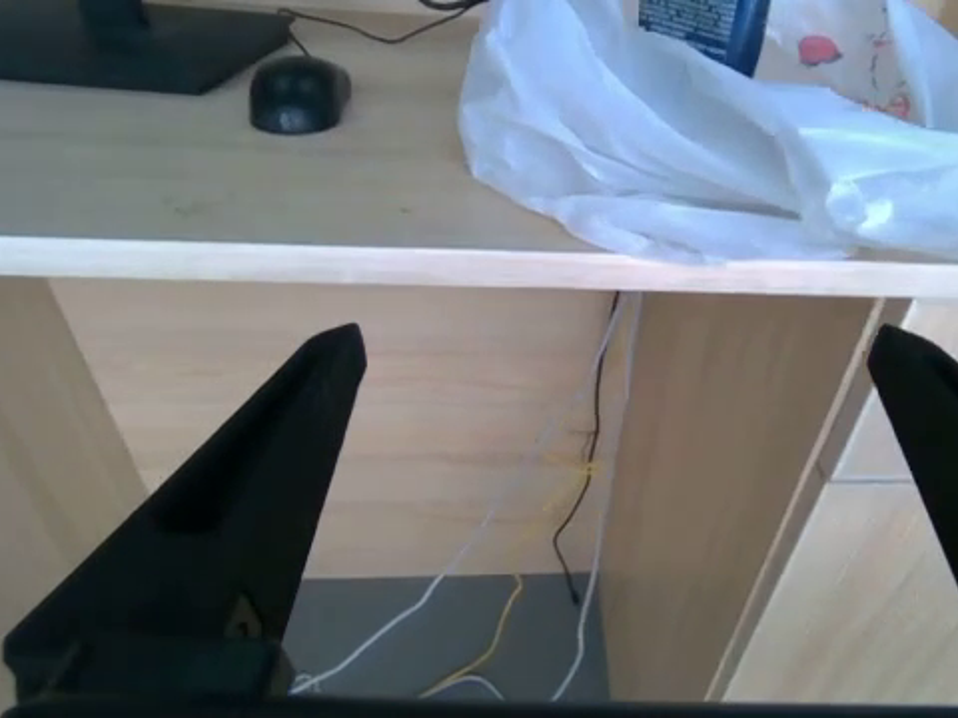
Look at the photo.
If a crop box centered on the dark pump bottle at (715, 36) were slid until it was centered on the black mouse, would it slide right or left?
left

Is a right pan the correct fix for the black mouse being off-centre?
no

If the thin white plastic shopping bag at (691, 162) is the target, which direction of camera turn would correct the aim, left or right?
right

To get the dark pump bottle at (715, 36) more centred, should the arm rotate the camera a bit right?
yes

